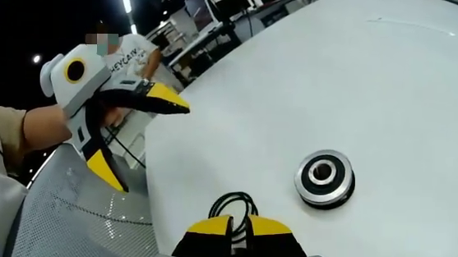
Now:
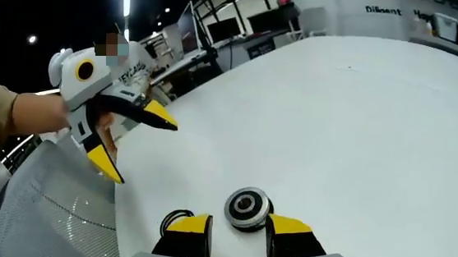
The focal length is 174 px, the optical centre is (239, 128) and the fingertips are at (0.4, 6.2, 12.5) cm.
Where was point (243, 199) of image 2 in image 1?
[320, 167]
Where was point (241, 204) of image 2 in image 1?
[317, 174]
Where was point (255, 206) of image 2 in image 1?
[336, 175]
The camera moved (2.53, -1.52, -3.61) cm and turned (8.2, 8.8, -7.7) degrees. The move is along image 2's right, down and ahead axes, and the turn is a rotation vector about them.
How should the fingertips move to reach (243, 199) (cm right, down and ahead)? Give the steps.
Match in image 1: (320, 167)
Lens distortion: too large to triangulate
Estimated depth ~ 15.1 cm
Right of the camera ~ 0.4 cm
Down from the camera ~ 6.6 cm
Offset = (right, down, depth) - fingertips = (0.4, 6.6, 15.1) - (0.4, 6.2, 12.5) = (0.0, 0.4, 2.6) cm
Between the fingers? no
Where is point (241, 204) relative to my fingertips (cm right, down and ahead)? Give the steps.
Match in image 1: (317, 174)
Lens distortion: too large to triangulate
Estimated depth ~ 14.8 cm
Right of the camera ~ 0.2 cm
Down from the camera ~ 7.0 cm
Offset = (right, down, depth) - fingertips = (0.2, 7.0, 14.8) - (0.4, 6.2, 12.5) = (-0.2, 0.8, 2.3) cm
Between the fingers? no
